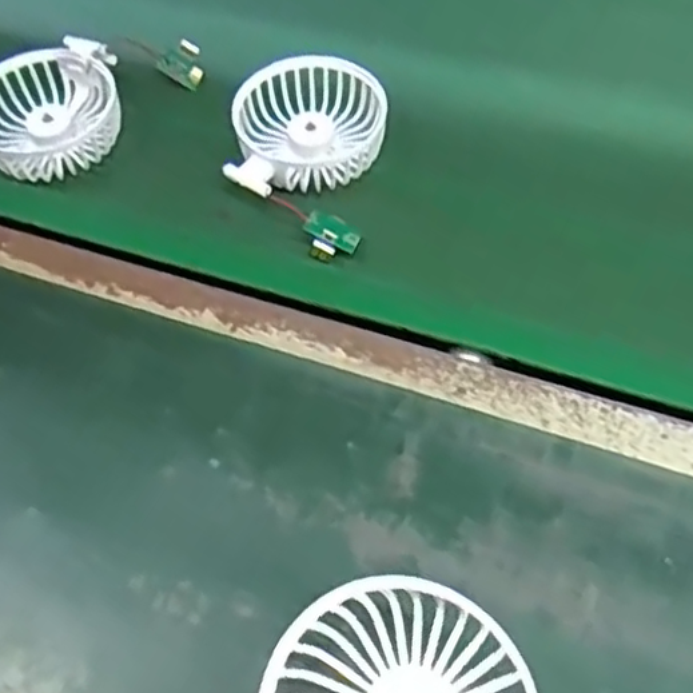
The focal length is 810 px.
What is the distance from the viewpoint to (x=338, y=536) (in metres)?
0.358

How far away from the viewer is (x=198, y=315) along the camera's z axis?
0.424m

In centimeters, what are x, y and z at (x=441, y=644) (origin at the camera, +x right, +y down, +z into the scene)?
(3.3, 10.4, 28.3)

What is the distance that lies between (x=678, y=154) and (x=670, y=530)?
243 mm

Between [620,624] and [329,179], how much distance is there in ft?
0.910

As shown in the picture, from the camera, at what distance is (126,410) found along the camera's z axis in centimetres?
39.0

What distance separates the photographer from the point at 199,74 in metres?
0.527

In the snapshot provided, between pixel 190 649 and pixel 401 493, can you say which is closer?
pixel 190 649

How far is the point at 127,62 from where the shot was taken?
51.6cm

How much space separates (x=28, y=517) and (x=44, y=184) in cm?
21.2

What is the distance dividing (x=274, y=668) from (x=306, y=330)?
189 millimetres

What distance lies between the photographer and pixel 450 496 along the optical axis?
1.204 feet

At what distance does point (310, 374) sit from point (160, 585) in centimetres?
11.9

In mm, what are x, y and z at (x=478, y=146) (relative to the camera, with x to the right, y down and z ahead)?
(80, -121, 491)

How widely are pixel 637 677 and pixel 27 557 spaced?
10.43 inches

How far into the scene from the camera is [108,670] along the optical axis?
33.3cm

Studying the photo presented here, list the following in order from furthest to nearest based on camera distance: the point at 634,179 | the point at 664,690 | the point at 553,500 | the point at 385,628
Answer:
the point at 634,179
the point at 553,500
the point at 664,690
the point at 385,628

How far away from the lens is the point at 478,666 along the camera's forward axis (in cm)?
27.7

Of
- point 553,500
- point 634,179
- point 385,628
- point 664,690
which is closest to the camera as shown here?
point 385,628

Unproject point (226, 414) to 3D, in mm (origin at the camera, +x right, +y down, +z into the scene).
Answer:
(-58, 33, 389)

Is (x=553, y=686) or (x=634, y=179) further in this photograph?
(x=634, y=179)

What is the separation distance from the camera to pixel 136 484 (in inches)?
14.77

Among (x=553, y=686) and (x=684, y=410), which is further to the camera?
(x=684, y=410)
